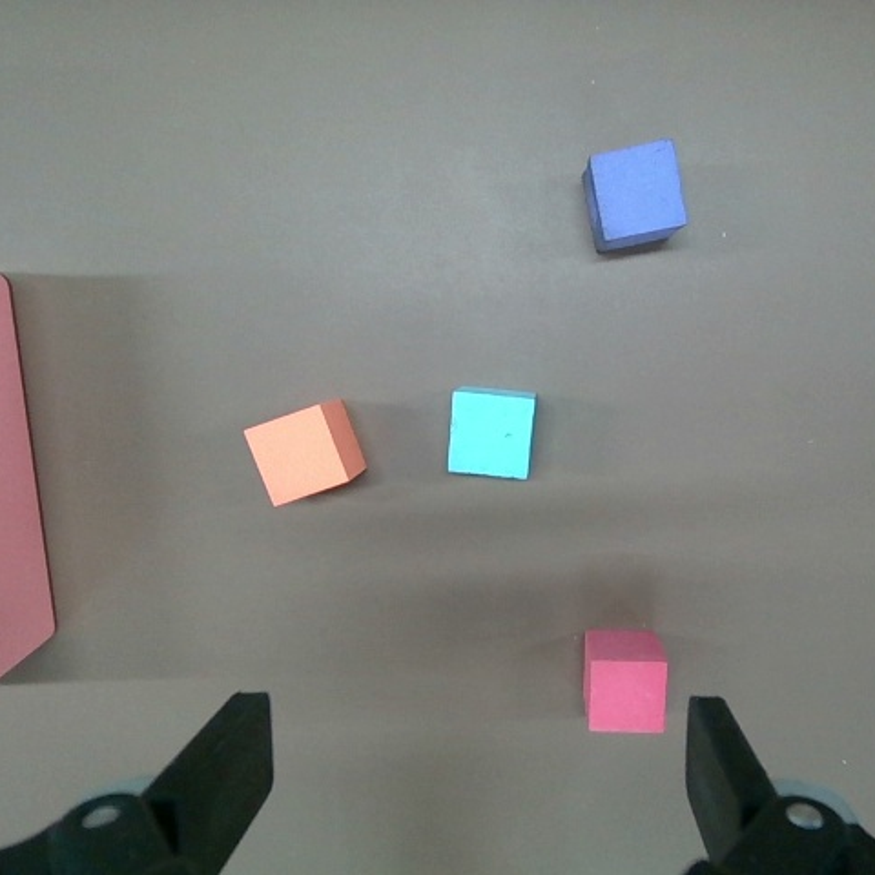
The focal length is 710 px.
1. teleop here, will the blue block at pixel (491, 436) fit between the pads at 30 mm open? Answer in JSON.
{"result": false}
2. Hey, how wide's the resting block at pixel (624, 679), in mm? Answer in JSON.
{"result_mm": 62}
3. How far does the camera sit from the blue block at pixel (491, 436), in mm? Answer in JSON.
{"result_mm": 511}
